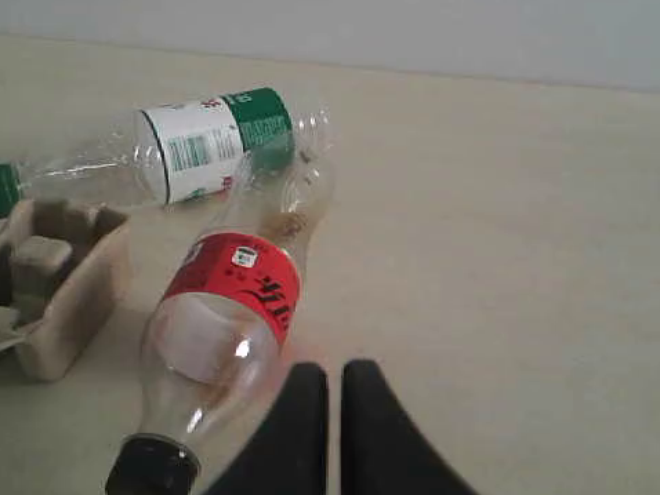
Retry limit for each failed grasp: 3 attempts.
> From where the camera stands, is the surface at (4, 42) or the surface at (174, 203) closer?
the surface at (174, 203)
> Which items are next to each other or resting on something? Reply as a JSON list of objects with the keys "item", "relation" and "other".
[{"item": "red-label bottle", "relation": "next to", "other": "green-and-white-label bottle"}, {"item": "tan molded tray", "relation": "next to", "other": "red-label bottle"}, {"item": "red-label bottle", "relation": "on", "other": "pale surface"}]
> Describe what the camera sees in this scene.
Two clear plastic bottles lie on their sides on a pale surface, one with a red label and black cap and the other with a white and green label. A tan, molded tray-like object sits at the left edge. The dark tips of a gripper show at the bottom of the view.
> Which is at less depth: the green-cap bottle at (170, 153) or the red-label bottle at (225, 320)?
the red-label bottle
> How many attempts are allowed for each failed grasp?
Each failed grasp is allowed 3 attempts.
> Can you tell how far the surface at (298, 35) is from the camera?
651 mm
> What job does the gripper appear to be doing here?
It appears to be picking up or sorting empty bottles and other discarded packaging.
